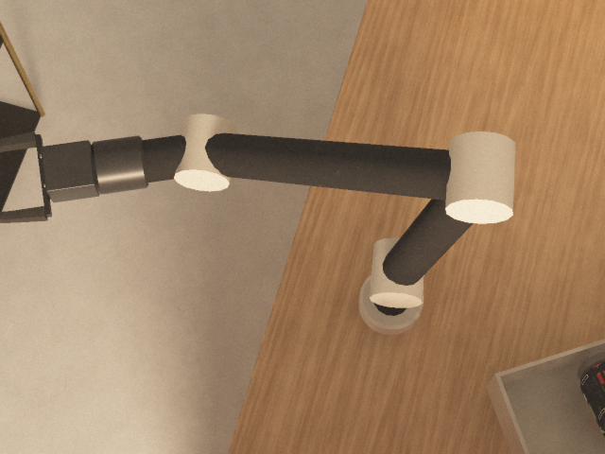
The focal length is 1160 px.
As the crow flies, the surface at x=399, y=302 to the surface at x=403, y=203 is 0.7 feet.
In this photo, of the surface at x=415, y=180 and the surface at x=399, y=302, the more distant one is the surface at x=399, y=302.
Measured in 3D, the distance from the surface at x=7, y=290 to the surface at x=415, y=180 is 4.4 feet.
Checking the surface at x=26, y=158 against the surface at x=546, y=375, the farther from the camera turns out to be the surface at x=26, y=158.
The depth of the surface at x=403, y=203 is 5.3 feet.
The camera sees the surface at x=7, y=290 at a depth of 7.4 feet.
